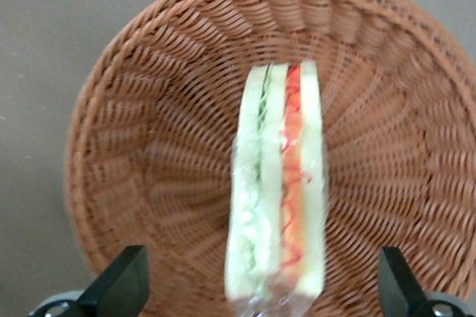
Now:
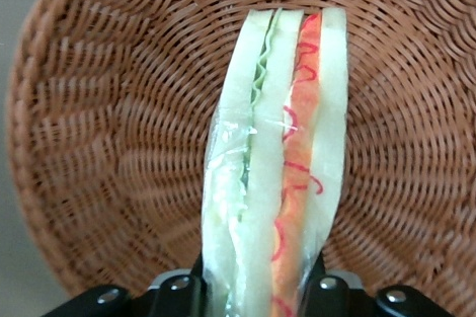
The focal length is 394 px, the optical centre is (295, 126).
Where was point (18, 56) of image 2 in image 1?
[76, 117]
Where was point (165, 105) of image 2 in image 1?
[185, 145]
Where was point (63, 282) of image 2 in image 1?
hidden
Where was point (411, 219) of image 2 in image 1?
[387, 215]
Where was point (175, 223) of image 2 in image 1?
[196, 240]
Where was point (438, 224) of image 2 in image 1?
[407, 217]
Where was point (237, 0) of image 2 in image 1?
[237, 60]
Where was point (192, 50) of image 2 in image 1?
[205, 100]
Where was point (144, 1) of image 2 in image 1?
[166, 67]
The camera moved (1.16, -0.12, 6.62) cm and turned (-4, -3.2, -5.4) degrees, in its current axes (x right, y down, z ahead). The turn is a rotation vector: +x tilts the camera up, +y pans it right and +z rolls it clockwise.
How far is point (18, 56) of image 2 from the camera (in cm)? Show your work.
Match in image 1: (76, 117)
Lens distortion: small
With the camera's turn undone = (76, 117) rotated by (4, 3.2, 5.4) degrees = (106, 71)
Parallax in x = 106 - 18 = 88 px
Pixels from centre = 106 - 295 = -189 px
Depth = (focal length * move right - pixels from centre * move ahead) / parallax = (394 * 1.16 - (-189) * 6.62) / 88 = (457.04 - (-1251.18)) / 88 = 1708.22 / 88 = 19.4 cm
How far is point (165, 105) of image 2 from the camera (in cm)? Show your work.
Match in image 1: (185, 145)
Lens distortion: small
With the camera's turn undone = (185, 145) rotated by (4, 3.2, 5.4) degrees = (208, 108)
Parallax in x = 208 - 165 = 43 px
Pixels from centre = 208 - 295 = -87 px
Depth = (focal length * move right - pixels from centre * move ahead) / parallax = (394 * 1.16 - (-87) * 6.62) / 43 = (457.04 - (-575.94)) / 43 = 1032.98 / 43 = 24.0 cm
